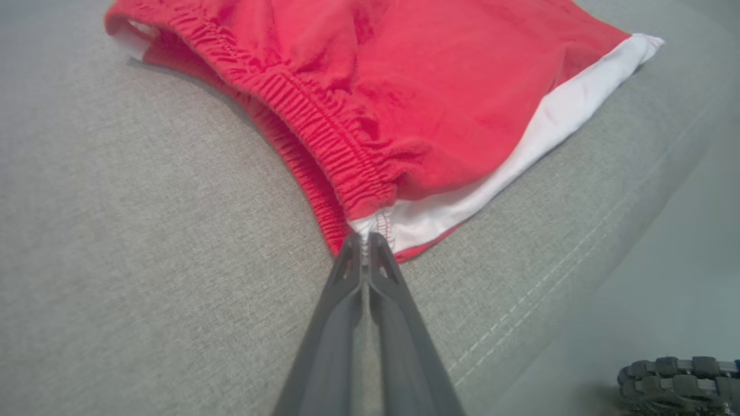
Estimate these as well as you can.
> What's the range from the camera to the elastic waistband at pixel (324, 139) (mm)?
108 mm
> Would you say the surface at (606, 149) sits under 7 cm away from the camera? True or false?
false
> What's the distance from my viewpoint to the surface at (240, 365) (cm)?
9.3 cm
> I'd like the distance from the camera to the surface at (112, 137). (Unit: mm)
126 mm
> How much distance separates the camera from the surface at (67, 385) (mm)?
82 mm
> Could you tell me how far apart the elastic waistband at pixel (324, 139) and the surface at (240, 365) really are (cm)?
8.4 cm
